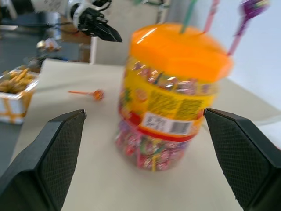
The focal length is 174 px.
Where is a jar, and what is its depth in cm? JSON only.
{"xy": [169, 96], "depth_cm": 21.2}
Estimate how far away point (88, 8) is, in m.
0.365
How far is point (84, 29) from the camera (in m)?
0.379
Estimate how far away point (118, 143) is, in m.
0.325
